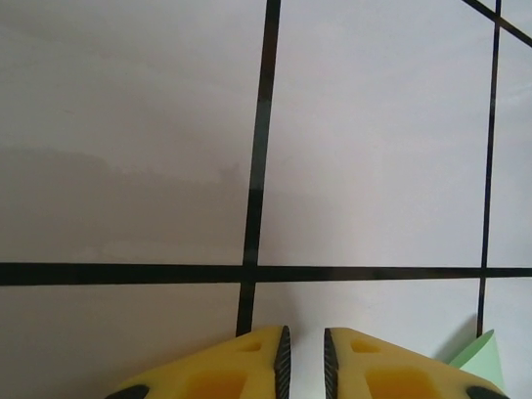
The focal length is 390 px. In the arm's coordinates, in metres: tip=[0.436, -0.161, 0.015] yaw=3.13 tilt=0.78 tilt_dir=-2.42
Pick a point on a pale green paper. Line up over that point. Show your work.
Pale green paper: at (477, 358)
Where the gripper would land: (293, 338)
Error right in the image ≈ 0.075 m
Error up in the image ≈ -0.020 m
Image right, in the arm's axes = (cos(yaw), sin(yaw)) = (cos(3.13), sin(3.13)) = (-1.000, 0.012)
Image up, in the arm's axes = (-sin(yaw), cos(yaw)) = (-0.012, -1.000)
Move = error right * image right + error up * image up = 0.075 * (-1.000, 0.012) + (-0.020) * (-0.012, -1.000) = (-0.075, 0.021) m
Target = tip + move = (0.436, -0.161) + (-0.075, 0.021) = (0.361, -0.140) m
Length of the move = sqrt((-0.075)^2 + 0.021^2) = 0.078 m
Already lined up (within 0.02 m)? 0.078 >= 0.02, so no
